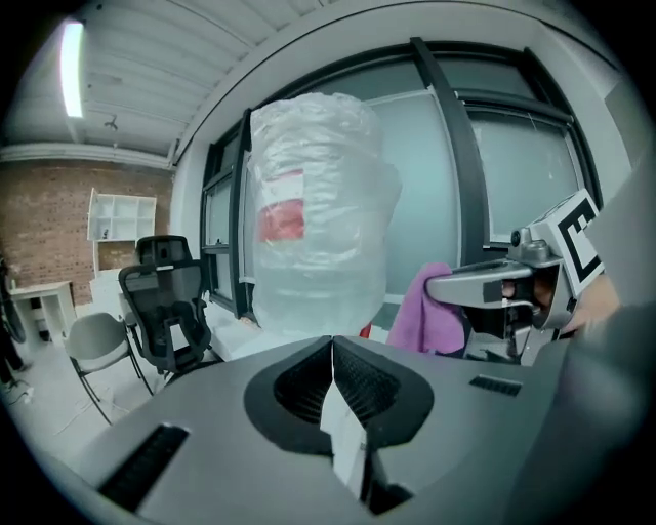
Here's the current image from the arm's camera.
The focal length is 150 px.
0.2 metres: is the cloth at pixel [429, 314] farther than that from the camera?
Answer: nope
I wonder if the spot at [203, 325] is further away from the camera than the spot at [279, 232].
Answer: yep
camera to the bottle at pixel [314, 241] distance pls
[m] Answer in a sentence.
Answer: The bottle at pixel [314, 241] sits 0.203 metres from the camera.
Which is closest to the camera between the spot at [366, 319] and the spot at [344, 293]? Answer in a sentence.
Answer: Comparing the spot at [366, 319] with the spot at [344, 293], the nearer to the camera is the spot at [344, 293].
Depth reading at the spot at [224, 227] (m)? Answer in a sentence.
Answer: In camera coordinates, the spot at [224, 227] has a depth of 1.458 metres.
